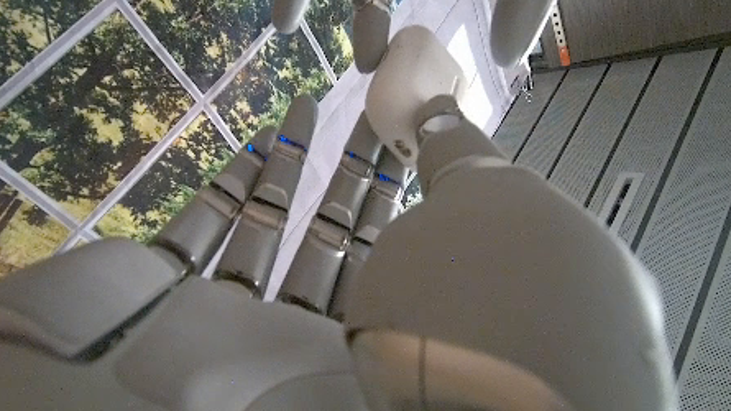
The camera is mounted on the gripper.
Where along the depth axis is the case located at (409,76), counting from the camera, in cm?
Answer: ~14.0 cm.
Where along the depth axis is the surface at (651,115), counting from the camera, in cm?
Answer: ~175.0 cm.
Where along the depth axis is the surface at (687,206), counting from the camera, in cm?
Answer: ~145.1 cm.
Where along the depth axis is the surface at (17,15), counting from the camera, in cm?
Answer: ~31.4 cm.
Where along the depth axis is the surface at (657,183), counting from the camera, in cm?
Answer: ~155.3 cm.
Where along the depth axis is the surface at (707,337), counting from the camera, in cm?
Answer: ~119.9 cm.
